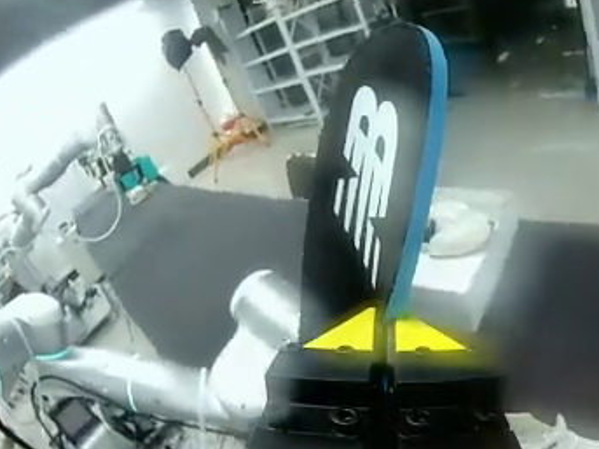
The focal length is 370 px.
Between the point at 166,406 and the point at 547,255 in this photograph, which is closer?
the point at 166,406

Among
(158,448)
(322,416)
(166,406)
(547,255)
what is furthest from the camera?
(158,448)

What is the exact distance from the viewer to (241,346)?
1.639ft

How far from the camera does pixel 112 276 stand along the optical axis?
1560 mm

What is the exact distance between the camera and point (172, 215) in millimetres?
1804

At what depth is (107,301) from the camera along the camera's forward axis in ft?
10.486

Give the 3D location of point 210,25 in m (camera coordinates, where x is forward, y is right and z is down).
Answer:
(4.423, -1.352, -2.603)

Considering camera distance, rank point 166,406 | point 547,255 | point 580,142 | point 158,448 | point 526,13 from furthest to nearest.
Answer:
point 526,13 → point 580,142 → point 158,448 → point 547,255 → point 166,406

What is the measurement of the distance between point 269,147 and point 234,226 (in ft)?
11.271

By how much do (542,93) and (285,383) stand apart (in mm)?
3615

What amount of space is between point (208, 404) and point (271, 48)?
4.956m

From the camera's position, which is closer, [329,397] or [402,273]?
[329,397]

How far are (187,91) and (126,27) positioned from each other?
120.9 centimetres

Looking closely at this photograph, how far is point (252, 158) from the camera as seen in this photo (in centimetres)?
459.8

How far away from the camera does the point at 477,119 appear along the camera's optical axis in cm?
286.3

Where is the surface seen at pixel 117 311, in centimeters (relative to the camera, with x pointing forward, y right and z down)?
(304.6, -169.9, 82.6)

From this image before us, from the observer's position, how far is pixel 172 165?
179.00 inches

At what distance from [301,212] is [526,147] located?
6.332 feet

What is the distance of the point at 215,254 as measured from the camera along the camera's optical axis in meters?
1.260

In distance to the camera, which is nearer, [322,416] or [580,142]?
[322,416]

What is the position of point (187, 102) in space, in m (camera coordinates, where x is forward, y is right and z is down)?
(4.471, -1.512, -1.503)

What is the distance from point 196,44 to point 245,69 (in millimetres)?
822

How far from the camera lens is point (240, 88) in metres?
4.858
